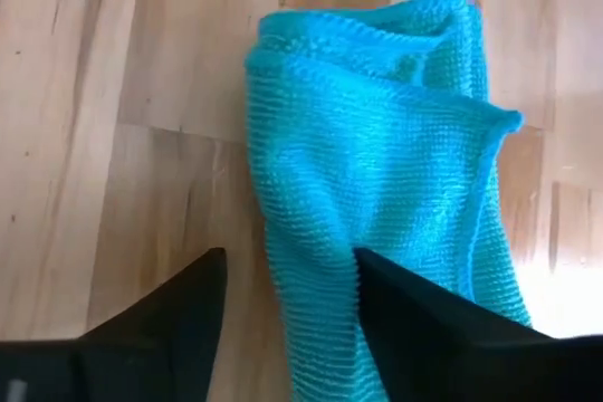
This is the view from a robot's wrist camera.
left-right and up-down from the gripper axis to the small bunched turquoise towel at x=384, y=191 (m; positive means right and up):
0.03, 0.02
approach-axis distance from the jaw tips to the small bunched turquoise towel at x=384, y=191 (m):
0.01
